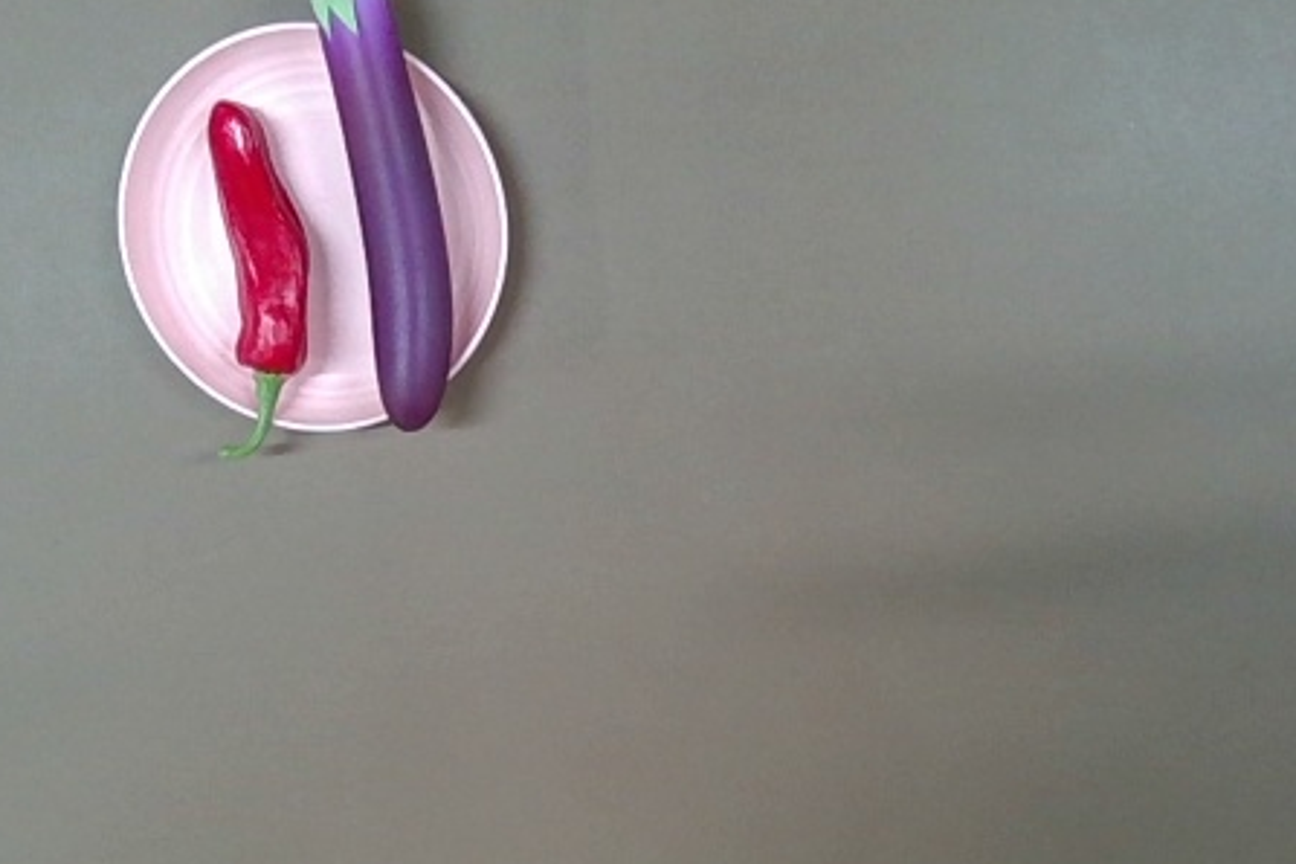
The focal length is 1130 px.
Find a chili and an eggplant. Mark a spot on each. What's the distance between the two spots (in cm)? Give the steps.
Chili: pixel (265, 244), depth ≈ 54.8 cm
Eggplant: pixel (387, 172), depth ≈ 51.8 cm
Difference in the image plane ≈ 7.0 cm
Depth difference = 54.8 - 51.8 = 3.0 cm
Distance = sqrt(difference in the image plane^2 + depth difference^2) = sqrt(7.0^2 + 3.0^2) = 7.6 cm
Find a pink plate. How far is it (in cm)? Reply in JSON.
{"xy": [184, 288], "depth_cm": 58.6}
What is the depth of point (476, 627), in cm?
63.4
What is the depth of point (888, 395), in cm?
59.3
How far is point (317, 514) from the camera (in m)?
0.622
